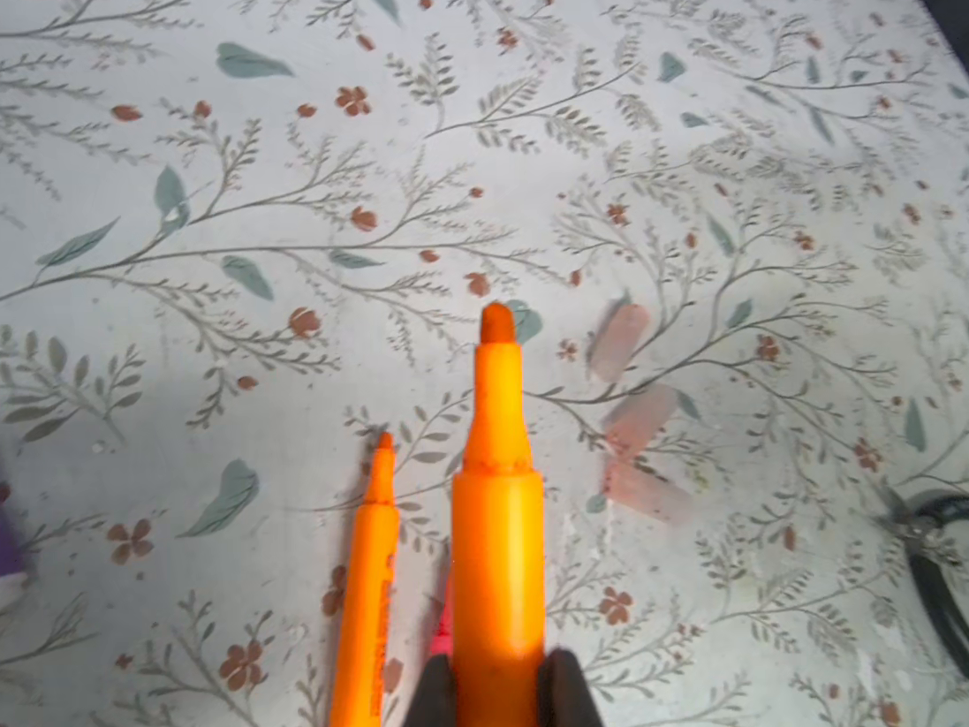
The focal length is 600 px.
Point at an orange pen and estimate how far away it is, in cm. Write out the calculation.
Pixel: (498, 485)
Opposite edges: (453, 591), (544, 590)
Size in the image = √((544 - 453)² + (591 - 590)²) = 91 px
True size ≈ 1.4 cm
Distance = focal length · true size / size in the image = 600 · 1.4 / 91 = 9.2 cm
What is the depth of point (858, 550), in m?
0.292
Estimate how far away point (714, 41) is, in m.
0.415
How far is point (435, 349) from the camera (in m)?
0.245
